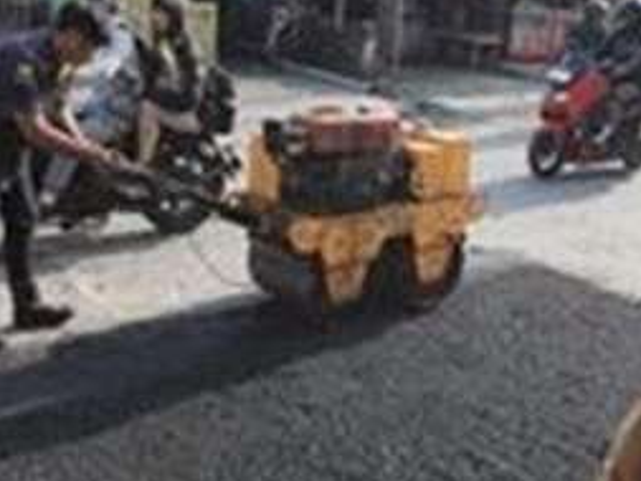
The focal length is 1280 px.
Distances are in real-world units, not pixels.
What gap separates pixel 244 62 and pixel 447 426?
1240 centimetres

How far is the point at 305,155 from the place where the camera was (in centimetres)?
567

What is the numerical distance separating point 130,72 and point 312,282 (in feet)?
7.06

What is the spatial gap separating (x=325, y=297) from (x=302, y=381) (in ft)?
2.32

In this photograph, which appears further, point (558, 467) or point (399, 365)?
point (399, 365)

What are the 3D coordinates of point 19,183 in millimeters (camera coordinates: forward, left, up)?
(5326, 1224, 235)

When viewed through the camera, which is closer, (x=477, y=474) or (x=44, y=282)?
(x=477, y=474)

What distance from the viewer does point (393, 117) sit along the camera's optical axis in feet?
20.0

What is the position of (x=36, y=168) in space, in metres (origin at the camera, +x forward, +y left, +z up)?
(6.32, 1.37, 0.35)

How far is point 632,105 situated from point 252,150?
522 cm

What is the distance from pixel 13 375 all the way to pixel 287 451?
47.4 inches

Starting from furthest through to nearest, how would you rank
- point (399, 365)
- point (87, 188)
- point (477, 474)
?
point (87, 188) → point (399, 365) → point (477, 474)

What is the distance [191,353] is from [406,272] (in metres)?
1.18

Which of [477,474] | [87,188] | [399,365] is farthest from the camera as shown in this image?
[87,188]

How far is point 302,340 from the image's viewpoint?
551cm

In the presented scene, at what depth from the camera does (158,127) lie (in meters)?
7.14

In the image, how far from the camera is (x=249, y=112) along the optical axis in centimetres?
1233

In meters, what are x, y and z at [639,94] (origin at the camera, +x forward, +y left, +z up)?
(10.24, -2.60, 1.18)

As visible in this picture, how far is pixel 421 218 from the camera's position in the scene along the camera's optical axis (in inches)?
233

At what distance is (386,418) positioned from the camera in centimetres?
469

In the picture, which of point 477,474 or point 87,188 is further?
point 87,188

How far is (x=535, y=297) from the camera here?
255 inches

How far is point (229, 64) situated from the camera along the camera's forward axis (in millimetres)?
16439
